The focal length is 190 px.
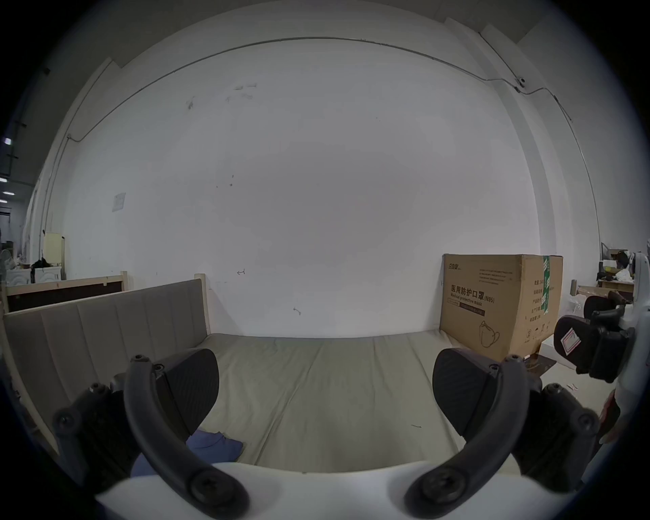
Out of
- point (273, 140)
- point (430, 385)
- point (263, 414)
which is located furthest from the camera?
point (273, 140)

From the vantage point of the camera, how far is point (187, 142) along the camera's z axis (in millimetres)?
1043

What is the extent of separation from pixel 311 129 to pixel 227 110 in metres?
0.719

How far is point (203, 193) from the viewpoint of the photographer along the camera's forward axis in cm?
106.0

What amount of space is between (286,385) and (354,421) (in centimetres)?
29.2

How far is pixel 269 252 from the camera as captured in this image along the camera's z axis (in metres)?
1.080

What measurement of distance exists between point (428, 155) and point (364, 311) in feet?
3.701

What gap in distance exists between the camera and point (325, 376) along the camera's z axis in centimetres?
68.1

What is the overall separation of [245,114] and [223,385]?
161.3cm

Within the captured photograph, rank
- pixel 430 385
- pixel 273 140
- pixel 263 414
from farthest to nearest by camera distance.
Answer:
pixel 273 140 > pixel 430 385 > pixel 263 414

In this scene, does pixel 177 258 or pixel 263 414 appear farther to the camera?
pixel 177 258

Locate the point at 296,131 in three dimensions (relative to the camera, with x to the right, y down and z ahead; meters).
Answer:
(-0.186, -0.836, 1.059)

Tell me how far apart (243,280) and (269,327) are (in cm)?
32.3

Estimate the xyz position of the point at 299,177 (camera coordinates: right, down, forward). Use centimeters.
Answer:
(-15.6, -49.4, 107.0)

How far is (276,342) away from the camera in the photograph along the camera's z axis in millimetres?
1006

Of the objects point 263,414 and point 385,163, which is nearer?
point 263,414

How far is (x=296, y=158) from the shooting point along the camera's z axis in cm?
106.6

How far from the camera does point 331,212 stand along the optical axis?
1.080 m

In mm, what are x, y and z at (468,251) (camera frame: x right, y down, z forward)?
(988, -64, 1100)

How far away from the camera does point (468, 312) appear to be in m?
0.832

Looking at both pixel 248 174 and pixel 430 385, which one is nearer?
pixel 430 385

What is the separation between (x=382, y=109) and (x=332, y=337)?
5.193 feet

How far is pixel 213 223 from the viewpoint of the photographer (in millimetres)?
1067
